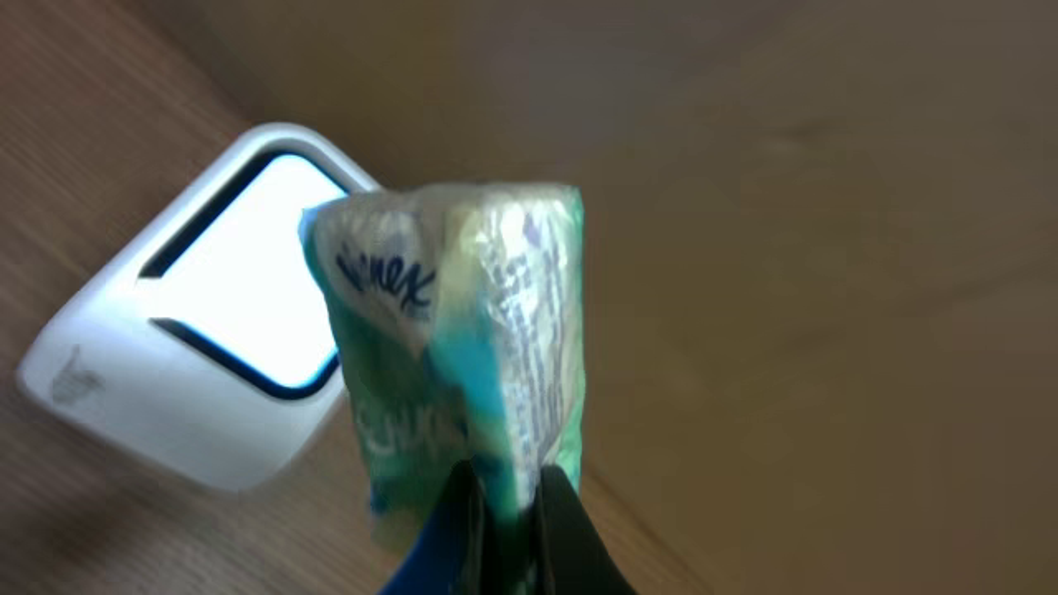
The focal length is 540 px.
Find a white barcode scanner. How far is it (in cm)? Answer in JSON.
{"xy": [182, 361], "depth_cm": 18.1}
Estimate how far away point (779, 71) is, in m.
0.206
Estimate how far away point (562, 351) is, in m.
0.088
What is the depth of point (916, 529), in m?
0.339
